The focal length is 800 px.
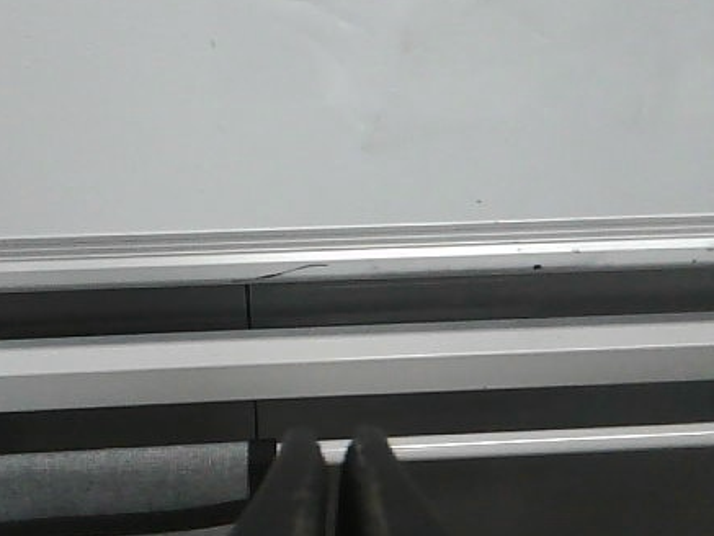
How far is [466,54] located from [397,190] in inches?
1.93

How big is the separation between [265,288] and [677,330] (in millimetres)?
158

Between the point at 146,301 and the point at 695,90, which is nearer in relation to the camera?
the point at 695,90

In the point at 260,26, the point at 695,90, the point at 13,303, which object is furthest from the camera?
the point at 13,303

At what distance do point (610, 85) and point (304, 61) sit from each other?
0.094m

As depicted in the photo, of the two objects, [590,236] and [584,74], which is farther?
[590,236]

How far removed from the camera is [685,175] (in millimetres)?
270

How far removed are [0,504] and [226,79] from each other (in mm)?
205

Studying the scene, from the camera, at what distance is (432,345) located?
0.302m

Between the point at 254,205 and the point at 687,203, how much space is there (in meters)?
0.146

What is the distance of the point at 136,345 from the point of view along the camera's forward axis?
0.969ft

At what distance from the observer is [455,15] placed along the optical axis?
23.2 centimetres

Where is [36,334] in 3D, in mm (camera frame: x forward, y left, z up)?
(293, 117, -24)

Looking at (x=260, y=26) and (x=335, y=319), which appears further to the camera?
(x=335, y=319)

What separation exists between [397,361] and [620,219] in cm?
9.3

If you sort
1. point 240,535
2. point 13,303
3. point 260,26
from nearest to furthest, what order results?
point 240,535, point 260,26, point 13,303

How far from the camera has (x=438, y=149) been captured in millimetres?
256

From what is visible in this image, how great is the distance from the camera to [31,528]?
0.333 m

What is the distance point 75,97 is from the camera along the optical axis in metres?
0.236

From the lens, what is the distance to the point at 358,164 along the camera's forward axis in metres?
0.257

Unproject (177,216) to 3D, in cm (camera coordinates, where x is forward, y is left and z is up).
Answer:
(26.2, 5.9, 1.7)

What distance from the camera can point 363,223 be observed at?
0.269 m

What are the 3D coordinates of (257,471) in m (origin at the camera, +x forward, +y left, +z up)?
(0.332, 0.041, -0.084)
